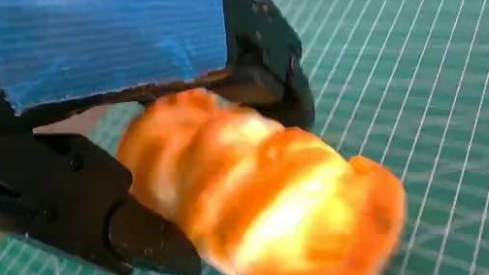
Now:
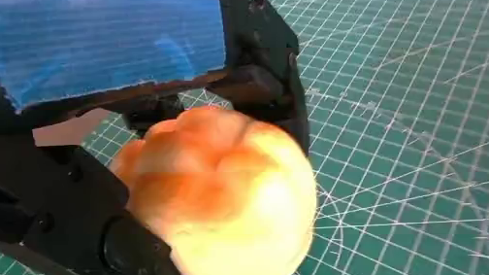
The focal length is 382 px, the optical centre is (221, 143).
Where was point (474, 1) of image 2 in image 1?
[407, 114]
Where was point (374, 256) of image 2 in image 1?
out of view
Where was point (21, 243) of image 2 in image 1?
on the gripper
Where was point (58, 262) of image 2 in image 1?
on the gripper
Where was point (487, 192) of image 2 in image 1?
out of view
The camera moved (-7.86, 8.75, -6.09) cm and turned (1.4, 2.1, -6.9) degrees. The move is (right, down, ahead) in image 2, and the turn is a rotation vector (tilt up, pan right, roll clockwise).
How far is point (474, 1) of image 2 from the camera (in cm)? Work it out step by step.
In image 1: (407, 114)
Lens distortion: small
With the camera's turn undone = (407, 114) rotated by (-1.4, -2.1, 6.9) degrees = (391, 145)
Parallax in y = 145 − 1 = 144 px
Pixels from centre = 145 − 143 = 2 px
Depth = (focal length × move down − pixels from centre × move ahead) / parallax = (382 × 8.75 − 2 × (-6.09)) / 144 = (3342.5 − (-12.18)) / 144 = 3354.68 / 144 = 23.3 cm
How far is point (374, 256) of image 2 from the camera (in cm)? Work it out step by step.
In image 1: out of view, so can't triangulate
Depth by eye ≈ 14.5 cm
